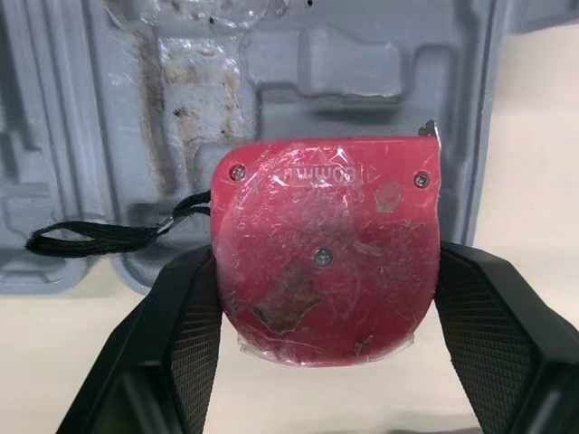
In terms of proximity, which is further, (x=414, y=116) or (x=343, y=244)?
(x=414, y=116)

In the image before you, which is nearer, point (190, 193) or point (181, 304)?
point (181, 304)

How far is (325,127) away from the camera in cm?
12.7

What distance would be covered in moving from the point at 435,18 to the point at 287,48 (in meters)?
0.049

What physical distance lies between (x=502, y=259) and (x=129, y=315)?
0.080m

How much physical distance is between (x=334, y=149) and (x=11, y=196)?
0.397ft

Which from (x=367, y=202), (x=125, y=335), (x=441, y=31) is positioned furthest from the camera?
(x=441, y=31)

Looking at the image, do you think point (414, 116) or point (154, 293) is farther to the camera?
point (414, 116)

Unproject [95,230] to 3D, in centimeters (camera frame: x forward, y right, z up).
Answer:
(11.4, -6.4, -0.4)

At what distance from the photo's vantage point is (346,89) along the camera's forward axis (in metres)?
0.121

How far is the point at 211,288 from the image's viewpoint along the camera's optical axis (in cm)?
8.5

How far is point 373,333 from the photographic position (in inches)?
3.48

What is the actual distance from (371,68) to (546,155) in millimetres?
80

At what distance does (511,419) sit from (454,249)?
3.9 cm

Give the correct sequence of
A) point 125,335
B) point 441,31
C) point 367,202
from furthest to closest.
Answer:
point 441,31 > point 367,202 > point 125,335

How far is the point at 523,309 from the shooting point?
0.065 m

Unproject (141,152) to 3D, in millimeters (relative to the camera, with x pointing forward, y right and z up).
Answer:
(122, -52, 23)

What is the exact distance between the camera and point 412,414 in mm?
170

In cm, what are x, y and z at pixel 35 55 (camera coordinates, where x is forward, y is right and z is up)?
(11.3, -8.3, 5.2)

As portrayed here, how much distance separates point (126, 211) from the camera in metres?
0.123

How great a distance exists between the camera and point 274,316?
88 mm

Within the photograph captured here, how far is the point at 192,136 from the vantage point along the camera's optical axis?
126mm
